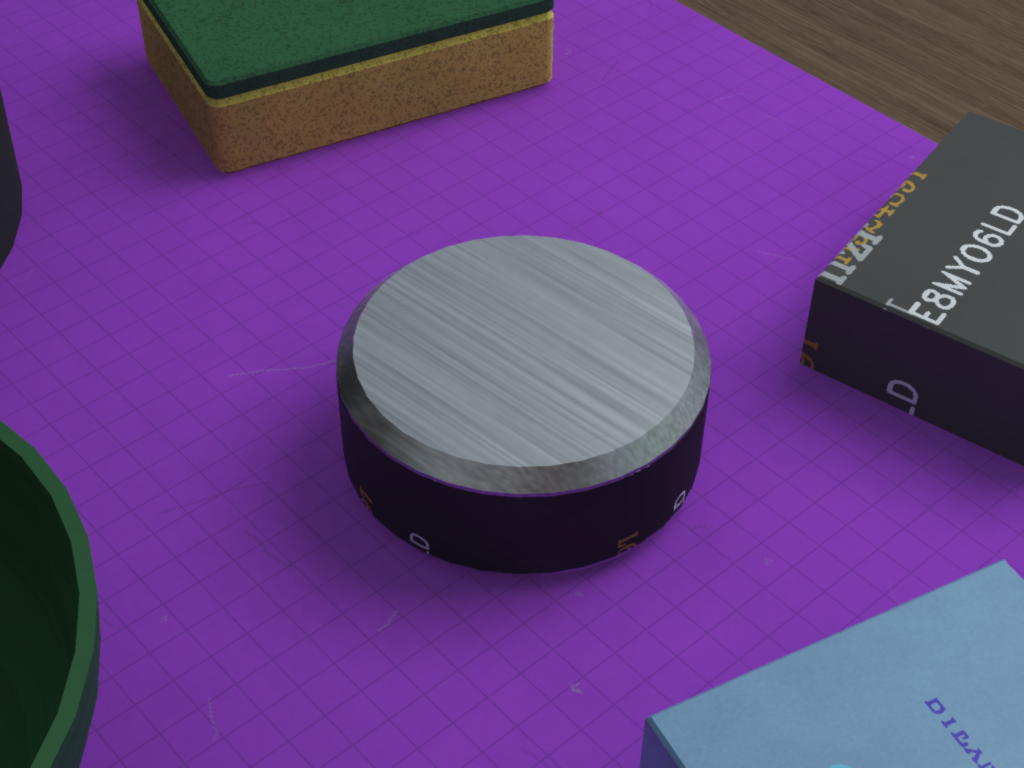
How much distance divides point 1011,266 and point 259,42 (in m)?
0.22

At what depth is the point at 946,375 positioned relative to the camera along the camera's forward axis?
375mm

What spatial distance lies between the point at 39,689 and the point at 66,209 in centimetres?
18.5

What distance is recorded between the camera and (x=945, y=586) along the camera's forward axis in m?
0.32

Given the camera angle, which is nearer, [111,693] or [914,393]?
[111,693]

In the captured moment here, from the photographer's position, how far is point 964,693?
0.30 m

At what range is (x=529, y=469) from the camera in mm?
328

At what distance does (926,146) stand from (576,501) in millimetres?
202

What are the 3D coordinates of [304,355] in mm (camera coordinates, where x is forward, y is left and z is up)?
(404, 53, 7)

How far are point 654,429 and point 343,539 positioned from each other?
3.02 inches

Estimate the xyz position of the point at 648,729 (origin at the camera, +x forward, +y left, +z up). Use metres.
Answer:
(0.296, -0.026, -0.065)

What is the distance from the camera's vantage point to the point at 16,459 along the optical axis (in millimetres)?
293

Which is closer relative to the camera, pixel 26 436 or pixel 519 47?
pixel 26 436

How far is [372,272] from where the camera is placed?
16.83 inches

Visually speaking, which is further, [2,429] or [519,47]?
[519,47]

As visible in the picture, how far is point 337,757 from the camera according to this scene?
0.32m

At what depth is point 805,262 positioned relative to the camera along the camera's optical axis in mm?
432
